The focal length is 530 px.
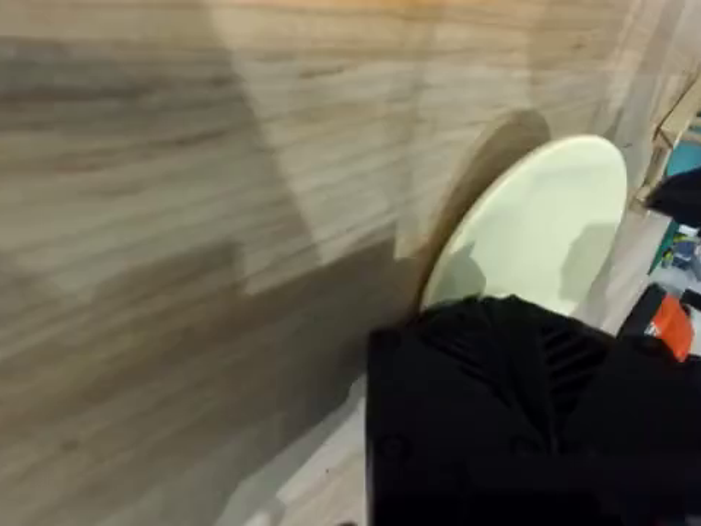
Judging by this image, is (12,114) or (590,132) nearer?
(12,114)

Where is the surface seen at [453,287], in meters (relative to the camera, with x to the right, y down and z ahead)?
(0.039, 0.009, 0.200)

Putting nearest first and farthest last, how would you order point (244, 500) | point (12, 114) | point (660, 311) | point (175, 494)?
point (12, 114) → point (175, 494) → point (244, 500) → point (660, 311)

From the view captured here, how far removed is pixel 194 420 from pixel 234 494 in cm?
3.9

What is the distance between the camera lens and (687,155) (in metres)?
0.458

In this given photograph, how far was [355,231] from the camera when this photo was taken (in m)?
0.141

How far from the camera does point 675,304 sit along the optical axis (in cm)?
97.2

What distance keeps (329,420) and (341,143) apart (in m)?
0.094

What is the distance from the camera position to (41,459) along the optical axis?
92mm

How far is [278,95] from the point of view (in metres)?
0.102

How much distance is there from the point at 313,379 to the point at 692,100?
1.482 ft

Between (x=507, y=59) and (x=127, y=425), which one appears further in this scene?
(x=507, y=59)

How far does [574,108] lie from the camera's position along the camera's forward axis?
243mm

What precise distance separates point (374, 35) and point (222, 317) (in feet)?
0.228

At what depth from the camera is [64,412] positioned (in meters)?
0.092

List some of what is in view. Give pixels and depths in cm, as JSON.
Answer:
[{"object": "cream plate", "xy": [532, 233], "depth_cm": 21.4}]

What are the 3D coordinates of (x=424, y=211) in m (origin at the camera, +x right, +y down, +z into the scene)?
(0.023, -0.016, 0.167)

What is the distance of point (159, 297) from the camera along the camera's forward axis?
0.323ft
